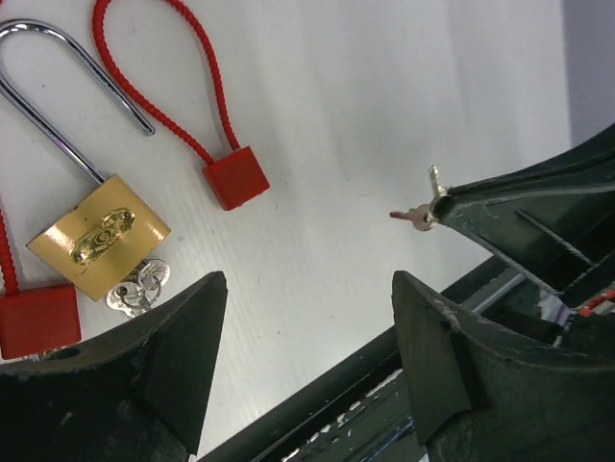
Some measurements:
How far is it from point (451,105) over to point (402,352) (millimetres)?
approximately 316 millimetres

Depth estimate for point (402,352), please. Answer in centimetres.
approximately 13.0 centimetres

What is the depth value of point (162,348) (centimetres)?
approximately 8.5 centimetres

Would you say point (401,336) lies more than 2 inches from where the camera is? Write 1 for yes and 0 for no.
1

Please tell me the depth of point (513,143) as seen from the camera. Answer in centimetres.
approximately 44.5 centimetres

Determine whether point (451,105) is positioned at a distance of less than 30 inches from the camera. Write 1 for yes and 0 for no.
1

